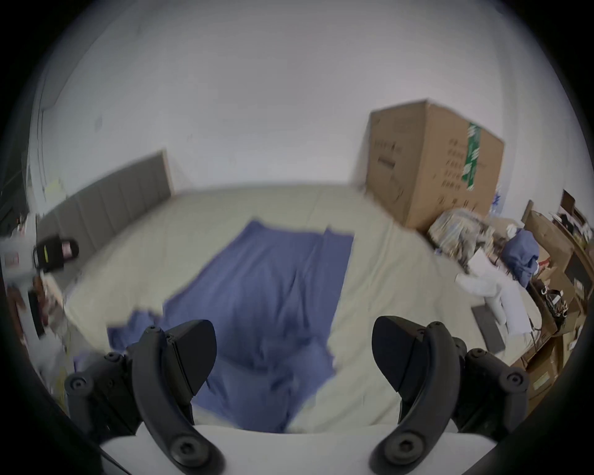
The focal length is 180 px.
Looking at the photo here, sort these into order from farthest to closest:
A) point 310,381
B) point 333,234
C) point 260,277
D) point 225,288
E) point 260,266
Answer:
point 333,234 > point 260,266 > point 260,277 > point 225,288 > point 310,381

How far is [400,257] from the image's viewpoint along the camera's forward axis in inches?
18.64

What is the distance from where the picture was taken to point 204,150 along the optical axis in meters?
1.05

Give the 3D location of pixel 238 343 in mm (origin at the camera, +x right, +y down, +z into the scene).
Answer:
(-109, 199, 281)

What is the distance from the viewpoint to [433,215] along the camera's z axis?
1.869 ft

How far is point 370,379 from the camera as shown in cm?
21.7

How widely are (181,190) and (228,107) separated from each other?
30.18 inches

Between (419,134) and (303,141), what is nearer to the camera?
(419,134)

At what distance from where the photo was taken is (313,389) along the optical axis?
8.35 inches

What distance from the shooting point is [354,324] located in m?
0.31

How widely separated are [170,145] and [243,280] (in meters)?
1.34

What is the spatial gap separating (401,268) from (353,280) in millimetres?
155

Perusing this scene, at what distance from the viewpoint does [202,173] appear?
1148 millimetres

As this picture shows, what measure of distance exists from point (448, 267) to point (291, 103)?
1147 millimetres

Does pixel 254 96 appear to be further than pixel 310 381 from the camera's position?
Yes

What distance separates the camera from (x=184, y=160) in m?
1.09

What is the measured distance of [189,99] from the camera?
0.83 metres

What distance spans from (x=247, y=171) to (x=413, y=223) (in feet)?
3.46

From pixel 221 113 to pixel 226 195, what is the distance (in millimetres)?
592

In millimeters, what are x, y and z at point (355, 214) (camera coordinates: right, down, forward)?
(250, -100, 718)

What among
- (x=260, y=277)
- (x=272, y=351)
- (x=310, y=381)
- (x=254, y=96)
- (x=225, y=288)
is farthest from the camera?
(x=254, y=96)

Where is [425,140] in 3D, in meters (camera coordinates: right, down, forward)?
(0.433, -0.328, 0.429)
